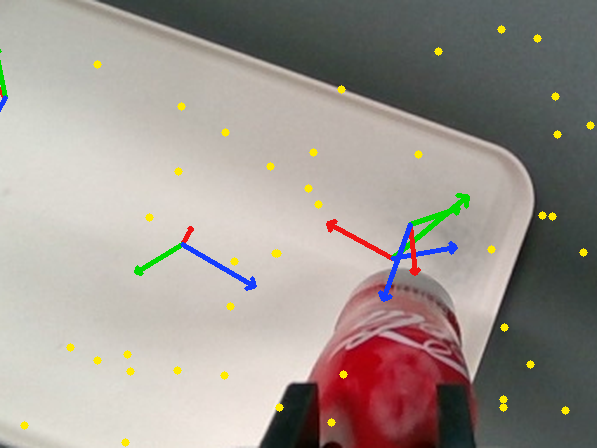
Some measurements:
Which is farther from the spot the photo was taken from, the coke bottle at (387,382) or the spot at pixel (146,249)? the spot at pixel (146,249)
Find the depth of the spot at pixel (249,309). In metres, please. about 0.42 meters
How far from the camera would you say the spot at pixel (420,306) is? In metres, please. about 0.19 meters
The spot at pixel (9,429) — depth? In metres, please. about 0.44 meters
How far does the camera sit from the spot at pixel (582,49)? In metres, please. about 0.39 meters
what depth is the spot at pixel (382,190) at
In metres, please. about 0.41 meters
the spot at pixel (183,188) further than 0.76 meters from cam no
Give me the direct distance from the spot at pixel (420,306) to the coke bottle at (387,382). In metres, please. about 0.05 meters
